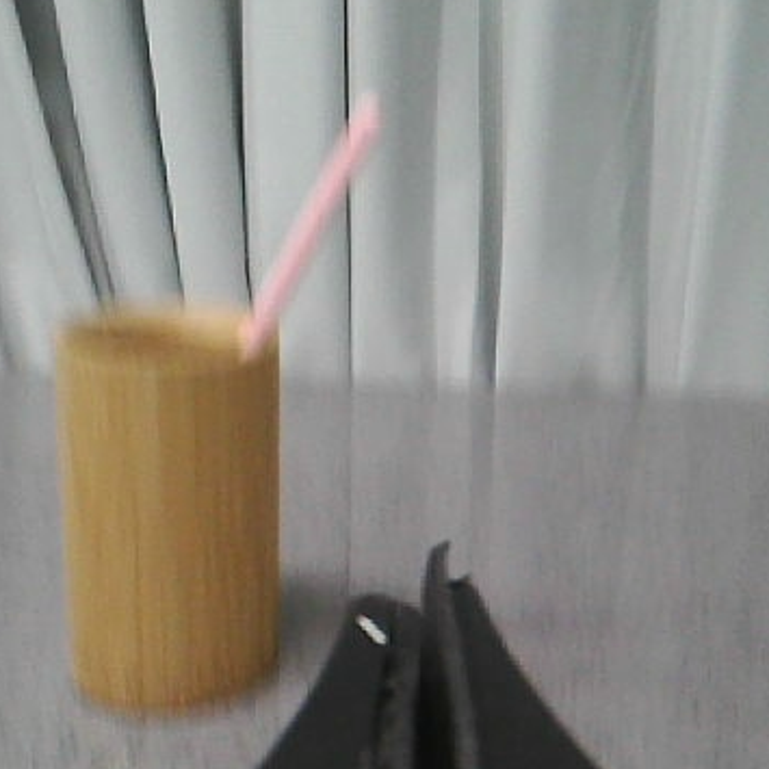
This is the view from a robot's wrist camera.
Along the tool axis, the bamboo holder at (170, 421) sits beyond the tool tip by 9.3 in.
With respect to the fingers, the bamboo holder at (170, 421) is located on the left.
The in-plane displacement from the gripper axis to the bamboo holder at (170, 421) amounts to 3.2 in to the left and 2.7 in down.
